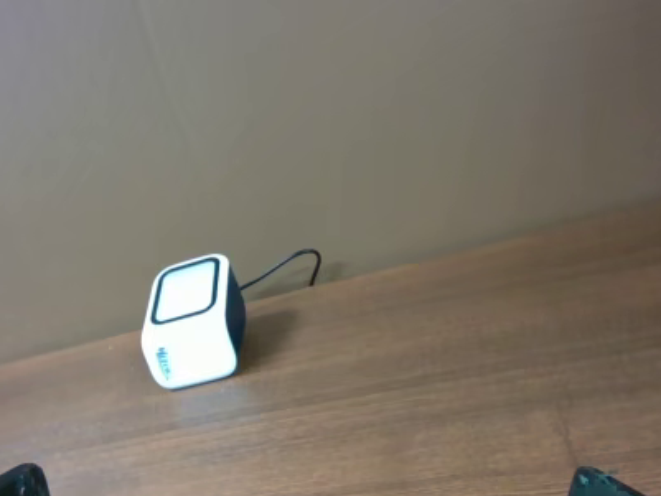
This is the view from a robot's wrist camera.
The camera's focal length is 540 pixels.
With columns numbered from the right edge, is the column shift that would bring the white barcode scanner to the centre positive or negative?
Negative.
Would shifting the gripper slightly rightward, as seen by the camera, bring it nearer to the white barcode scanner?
No.
